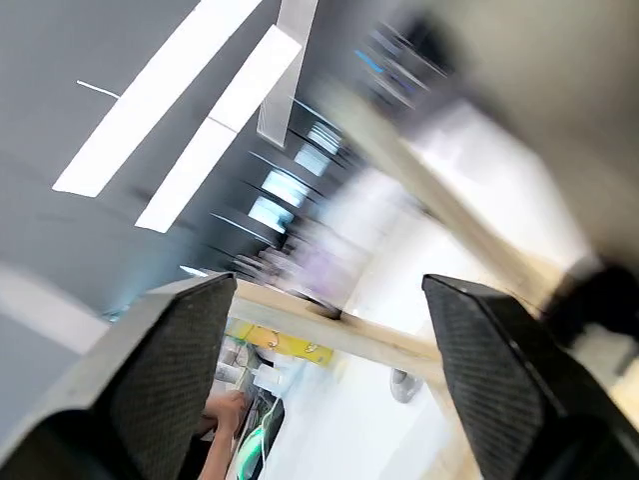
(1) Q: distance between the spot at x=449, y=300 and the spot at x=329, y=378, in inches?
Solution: 19.4
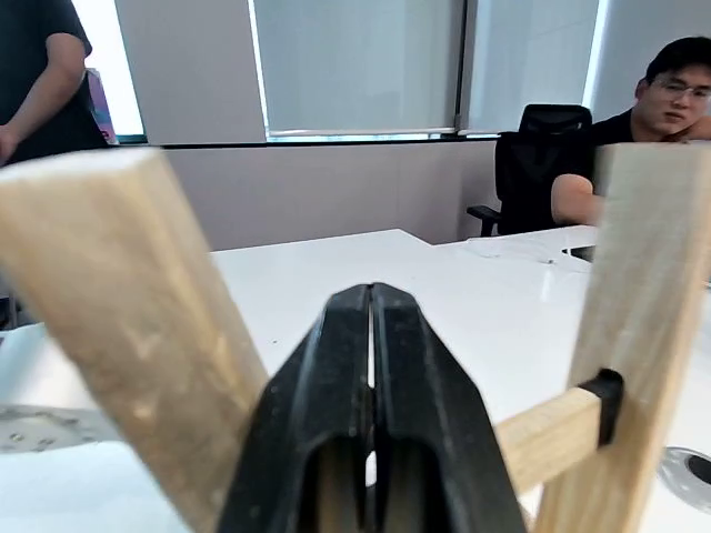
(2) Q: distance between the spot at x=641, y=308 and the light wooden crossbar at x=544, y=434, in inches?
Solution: 2.0
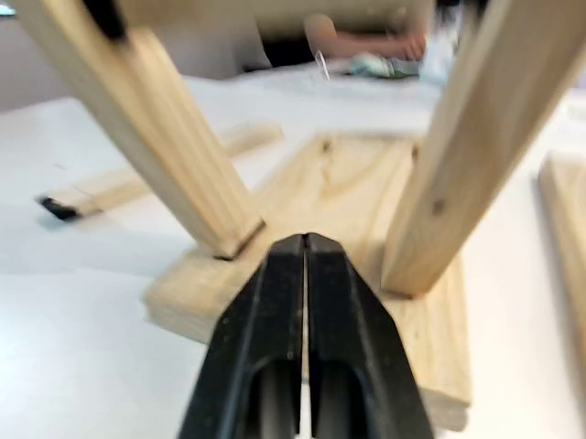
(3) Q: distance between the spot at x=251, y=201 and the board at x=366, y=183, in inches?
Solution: 3.5
